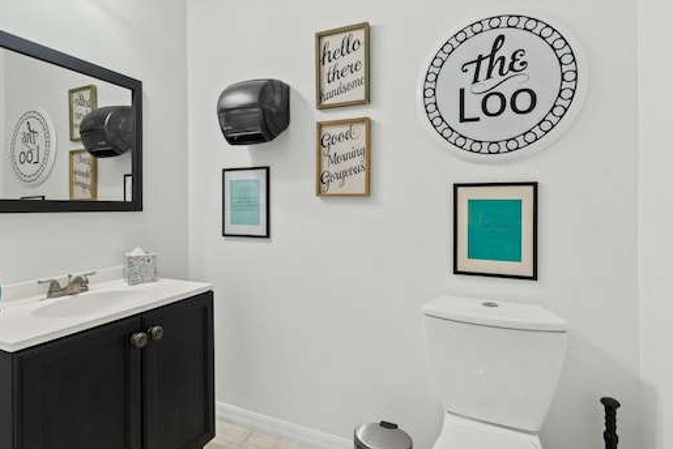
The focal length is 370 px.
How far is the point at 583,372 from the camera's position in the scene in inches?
55.0

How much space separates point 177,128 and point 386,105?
122cm

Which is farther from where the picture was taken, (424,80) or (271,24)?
(271,24)

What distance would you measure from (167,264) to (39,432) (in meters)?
1.07

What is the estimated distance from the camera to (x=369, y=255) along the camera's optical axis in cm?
170

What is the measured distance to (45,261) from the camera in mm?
1455

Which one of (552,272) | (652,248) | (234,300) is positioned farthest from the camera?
(234,300)

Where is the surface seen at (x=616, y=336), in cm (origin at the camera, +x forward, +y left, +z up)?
(135, -98, -39)

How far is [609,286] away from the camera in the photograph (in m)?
1.35

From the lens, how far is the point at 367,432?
57.4 inches

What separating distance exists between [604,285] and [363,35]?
138 centimetres

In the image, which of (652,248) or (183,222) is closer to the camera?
(652,248)

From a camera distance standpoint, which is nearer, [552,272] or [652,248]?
[652,248]

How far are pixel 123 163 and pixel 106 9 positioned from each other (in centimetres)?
72

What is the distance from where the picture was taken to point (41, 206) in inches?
55.7

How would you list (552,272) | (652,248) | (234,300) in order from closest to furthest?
1. (652,248)
2. (552,272)
3. (234,300)

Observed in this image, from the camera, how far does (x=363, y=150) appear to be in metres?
1.67

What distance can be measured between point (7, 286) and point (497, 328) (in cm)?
178

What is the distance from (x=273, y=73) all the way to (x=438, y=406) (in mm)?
1761

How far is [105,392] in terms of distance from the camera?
47.3 inches

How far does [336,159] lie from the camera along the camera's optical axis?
1737 mm

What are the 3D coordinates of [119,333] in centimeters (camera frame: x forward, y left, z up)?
(125, 76, -38)

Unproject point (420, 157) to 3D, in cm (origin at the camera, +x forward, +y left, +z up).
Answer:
(159, -36, 29)
